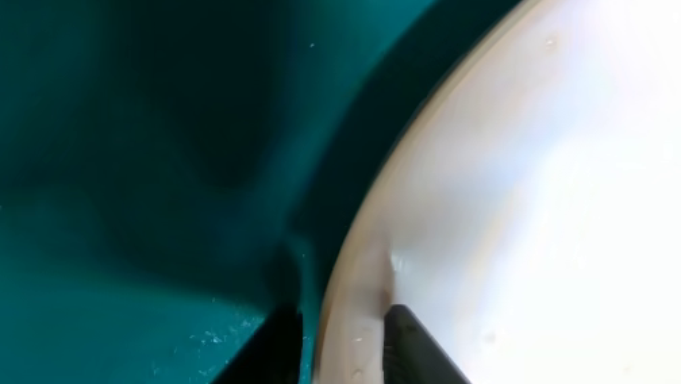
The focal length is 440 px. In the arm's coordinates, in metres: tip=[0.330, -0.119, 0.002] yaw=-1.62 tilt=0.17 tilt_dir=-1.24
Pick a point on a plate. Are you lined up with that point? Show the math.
Plate: pixel (584, 195)
Spot straight below the gripper: (335, 311)
Error right in the image ≈ 0.057 m
Error up in the image ≈ 0.025 m
Image right, in the arm's axes = (cos(yaw), sin(yaw)) = (cos(-1.62), sin(-1.62)) = (-0.049, -0.999)
Image up, in the arm's axes = (-sin(yaw), cos(yaw)) = (0.999, -0.049)
Move = error right × image right + error up × image up = 0.057 × (-0.049, -0.999) + 0.025 × (0.999, -0.049) = (0.022, -0.058) m
Goal = tip + move = (0.330, -0.119) + (0.022, -0.058) = (0.352, -0.177) m
Distance to move = √(0.022² + (-0.058)²) = 0.062 m
Lined up (within 0.02 m)? 0.062 ≥ 0.02, so no
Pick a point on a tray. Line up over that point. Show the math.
Tray: pixel (489, 208)
Spot straight below the gripper: (335, 311)
Error right in the image ≈ 0.034 m
Error up in the image ≈ 0.024 m
Image right, in the arm's axes = (cos(yaw), sin(yaw)) = (cos(-1.62), sin(-1.62)) = (-0.049, -0.999)
Image up, in the arm's axes = (-sin(yaw), cos(yaw)) = (0.999, -0.049)
Move = error right × image right + error up × image up = 0.034 × (-0.049, -0.999) + 0.024 × (0.999, -0.049) = (0.022, -0.035) m
Goal = tip + move = (0.330, -0.119) + (0.022, -0.035) = (0.352, -0.154) m
Distance to move = √(0.022² + (-0.035)²) = 0.041 m
Lined up before moving (within 0.02 m)? 0.041 ≥ 0.02, so no
